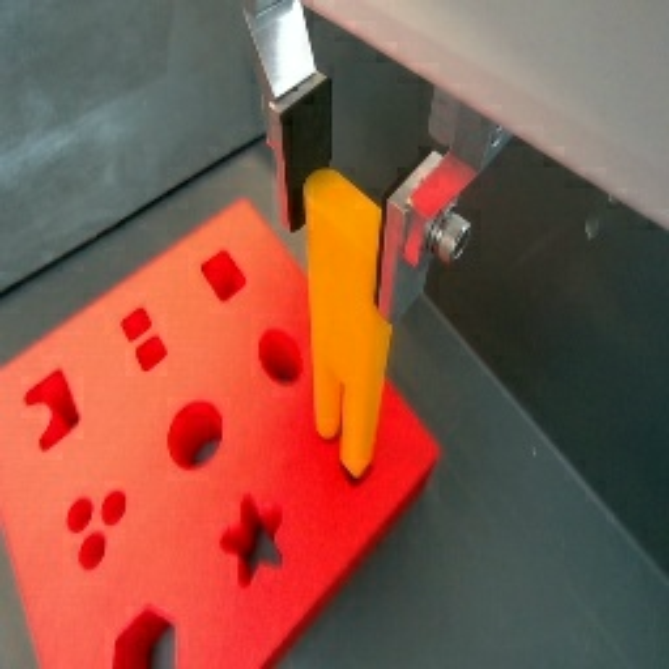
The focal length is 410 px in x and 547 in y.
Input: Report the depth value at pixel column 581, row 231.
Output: 257 millimeters
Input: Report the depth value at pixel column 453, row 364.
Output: 341 millimeters
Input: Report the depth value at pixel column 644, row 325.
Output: 244 millimeters
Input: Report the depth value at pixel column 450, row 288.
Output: 347 millimeters
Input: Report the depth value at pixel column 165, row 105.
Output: 413 millimeters
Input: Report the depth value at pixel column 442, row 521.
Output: 288 millimeters
